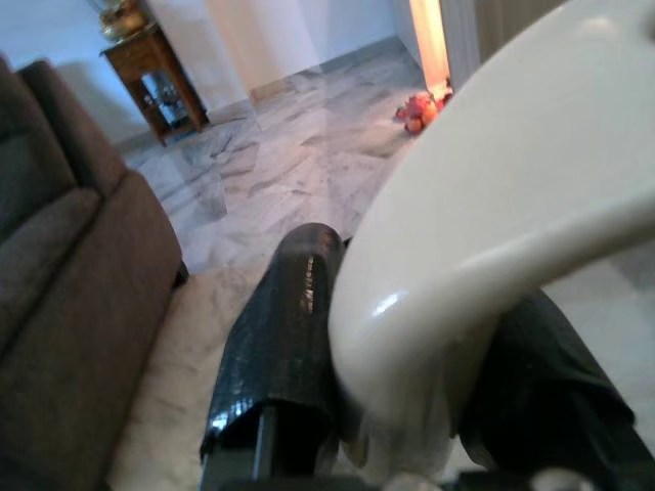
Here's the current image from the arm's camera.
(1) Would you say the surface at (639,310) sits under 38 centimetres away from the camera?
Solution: no
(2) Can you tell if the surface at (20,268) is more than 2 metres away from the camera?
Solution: no
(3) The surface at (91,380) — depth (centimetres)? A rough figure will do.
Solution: 91 centimetres
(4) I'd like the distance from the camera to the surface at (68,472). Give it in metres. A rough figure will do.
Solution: 0.84 metres
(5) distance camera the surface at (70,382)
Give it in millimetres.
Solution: 866 millimetres
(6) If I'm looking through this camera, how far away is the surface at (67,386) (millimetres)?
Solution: 858 millimetres
